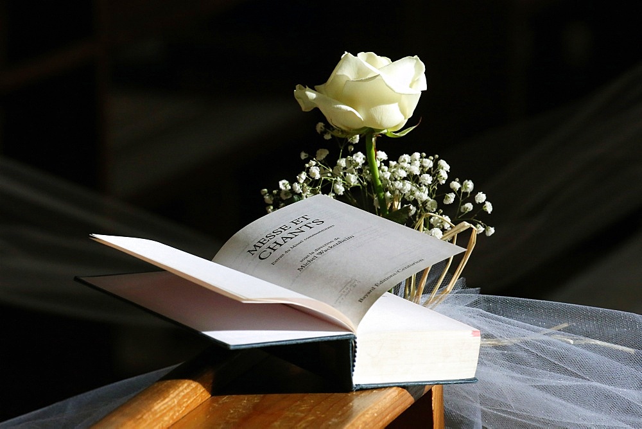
the open book/the white flower cluster closer to camera: open book
max dimension of the white rose (centimeters): 7.2
the flower bouquet - width (centimeters): 13.9
the flower bouquet depth (from camera) (centimeters): 65.3
the white flower cluster length (centimeters): 13.8
the rose stem observed depth (centimeters): 64.5
